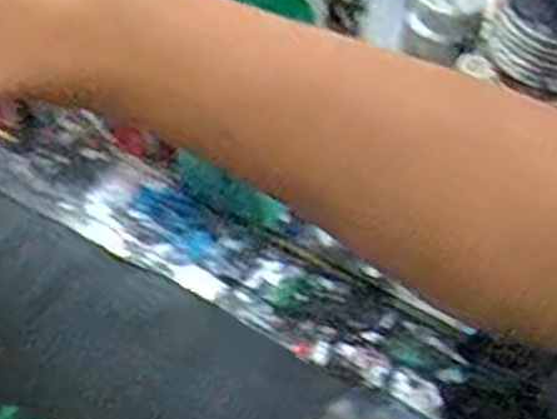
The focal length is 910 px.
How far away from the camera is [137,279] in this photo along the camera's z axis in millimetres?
696

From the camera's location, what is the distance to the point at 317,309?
0.68m

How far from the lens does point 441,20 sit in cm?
72.9

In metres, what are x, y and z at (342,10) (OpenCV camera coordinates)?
(0.044, -0.136, 0.618)

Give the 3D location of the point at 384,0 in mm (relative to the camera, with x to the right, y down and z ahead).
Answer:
(73, -144, 620)

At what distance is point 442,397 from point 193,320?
0.625 ft

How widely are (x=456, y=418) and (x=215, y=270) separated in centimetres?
21.3

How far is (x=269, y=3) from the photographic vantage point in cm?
63.8

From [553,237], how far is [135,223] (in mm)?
448

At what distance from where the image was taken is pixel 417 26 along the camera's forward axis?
73.4cm

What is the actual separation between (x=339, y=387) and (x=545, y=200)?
13.48 inches

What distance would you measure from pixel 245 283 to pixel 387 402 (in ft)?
0.47

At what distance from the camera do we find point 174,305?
68.5 cm

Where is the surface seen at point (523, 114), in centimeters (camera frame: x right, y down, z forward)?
(9.4, -3.7, 34.4)

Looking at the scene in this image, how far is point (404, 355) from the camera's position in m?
0.66

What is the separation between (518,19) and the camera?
69.5 cm

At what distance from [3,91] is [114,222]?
1.494 feet

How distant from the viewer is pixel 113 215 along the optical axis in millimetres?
735
